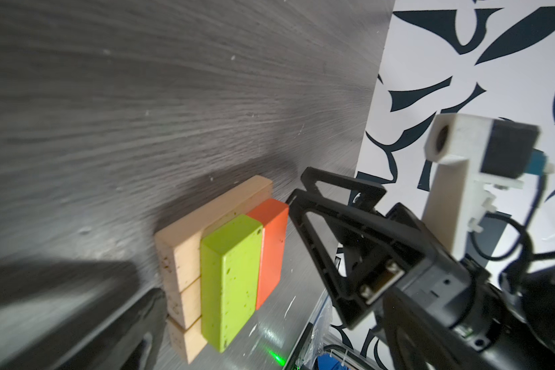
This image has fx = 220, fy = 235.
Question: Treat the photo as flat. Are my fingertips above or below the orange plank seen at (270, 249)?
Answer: In the photo, the fingertips are below the orange plank seen at (270, 249).

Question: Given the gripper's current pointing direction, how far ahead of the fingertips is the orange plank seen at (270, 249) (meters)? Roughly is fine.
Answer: 0.04m ahead.

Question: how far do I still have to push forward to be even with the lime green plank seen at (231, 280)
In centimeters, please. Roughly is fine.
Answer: Around 1cm forward.

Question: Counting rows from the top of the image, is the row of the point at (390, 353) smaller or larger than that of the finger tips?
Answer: The row number is larger for the point at (390, 353).

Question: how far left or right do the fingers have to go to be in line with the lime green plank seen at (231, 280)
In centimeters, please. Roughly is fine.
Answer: It comes to 2cm to the left.

